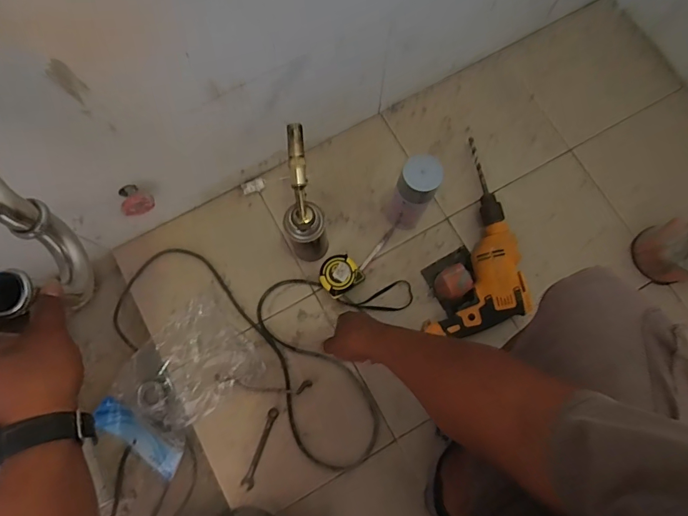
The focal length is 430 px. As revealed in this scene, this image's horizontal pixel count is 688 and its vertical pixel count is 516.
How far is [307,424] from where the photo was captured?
2.504 ft

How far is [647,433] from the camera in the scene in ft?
0.859

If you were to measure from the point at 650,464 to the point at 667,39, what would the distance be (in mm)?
1033

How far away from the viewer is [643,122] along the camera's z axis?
1088mm

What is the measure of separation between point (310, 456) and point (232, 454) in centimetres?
13.5

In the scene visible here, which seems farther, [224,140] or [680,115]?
[680,115]

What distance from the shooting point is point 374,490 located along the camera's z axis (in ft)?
2.472

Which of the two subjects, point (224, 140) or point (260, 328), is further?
point (260, 328)

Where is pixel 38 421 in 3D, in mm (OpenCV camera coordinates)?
(-222, 119, 316)

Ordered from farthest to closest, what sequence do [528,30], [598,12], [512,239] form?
[598,12] → [528,30] → [512,239]

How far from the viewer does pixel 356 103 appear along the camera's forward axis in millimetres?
832

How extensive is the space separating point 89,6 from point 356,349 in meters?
0.467

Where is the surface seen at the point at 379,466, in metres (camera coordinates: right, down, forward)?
(0.062, 0.366, 0.759)

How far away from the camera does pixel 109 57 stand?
465mm

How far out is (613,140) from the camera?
1.226 m

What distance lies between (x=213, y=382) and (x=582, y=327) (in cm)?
60.1

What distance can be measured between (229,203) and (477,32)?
0.587 metres

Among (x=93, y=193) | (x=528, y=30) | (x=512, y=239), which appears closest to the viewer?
(x=93, y=193)

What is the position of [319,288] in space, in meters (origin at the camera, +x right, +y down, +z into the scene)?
(-0.048, 0.057, 0.818)

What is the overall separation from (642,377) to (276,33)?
22.37 inches

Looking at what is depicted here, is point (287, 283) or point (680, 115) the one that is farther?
point (680, 115)

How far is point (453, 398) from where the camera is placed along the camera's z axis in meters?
0.415

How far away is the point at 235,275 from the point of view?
82.5cm
